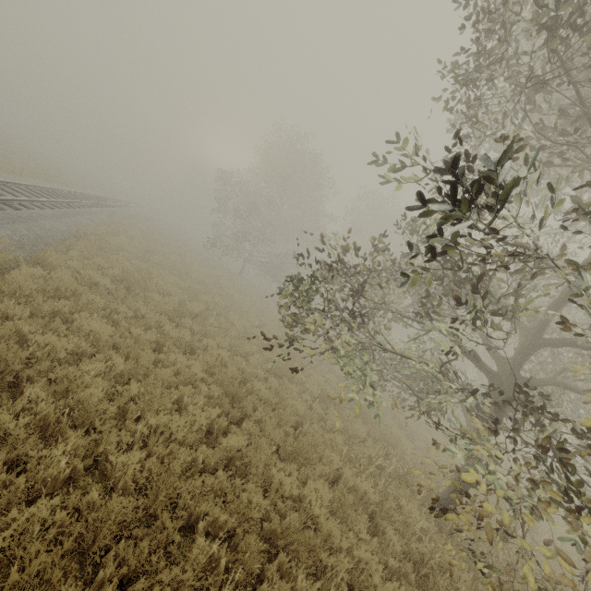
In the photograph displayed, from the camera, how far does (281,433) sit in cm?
728

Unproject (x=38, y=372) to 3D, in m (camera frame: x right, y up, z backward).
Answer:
(-4.38, -1.31, -5.04)

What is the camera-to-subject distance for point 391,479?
331 inches

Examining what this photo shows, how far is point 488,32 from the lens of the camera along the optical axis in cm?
509

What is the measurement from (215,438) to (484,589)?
19.4 feet

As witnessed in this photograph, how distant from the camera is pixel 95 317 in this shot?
777 cm

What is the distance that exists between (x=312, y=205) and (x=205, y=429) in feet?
100.0

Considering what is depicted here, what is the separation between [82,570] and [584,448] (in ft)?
22.1

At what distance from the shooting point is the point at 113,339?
7309 mm

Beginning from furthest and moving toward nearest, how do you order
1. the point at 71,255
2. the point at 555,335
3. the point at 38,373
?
1. the point at 71,255
2. the point at 555,335
3. the point at 38,373

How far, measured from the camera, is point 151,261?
1758cm

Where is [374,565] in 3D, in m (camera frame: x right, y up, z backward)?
(1.27, -4.34, -4.75)

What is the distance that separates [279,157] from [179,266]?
18417 mm

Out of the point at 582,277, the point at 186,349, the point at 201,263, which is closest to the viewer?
the point at 582,277

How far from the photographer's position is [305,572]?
4117mm

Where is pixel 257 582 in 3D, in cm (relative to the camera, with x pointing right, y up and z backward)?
(-52, -392, -404)

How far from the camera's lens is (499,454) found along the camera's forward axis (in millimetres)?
4395

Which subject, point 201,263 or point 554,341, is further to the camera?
point 201,263

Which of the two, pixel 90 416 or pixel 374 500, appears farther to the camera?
pixel 374 500

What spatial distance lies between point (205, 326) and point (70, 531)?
30.1ft

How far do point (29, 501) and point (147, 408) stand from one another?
7.02 ft

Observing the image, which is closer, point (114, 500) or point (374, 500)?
point (114, 500)

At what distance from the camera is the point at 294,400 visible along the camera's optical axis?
9164 millimetres
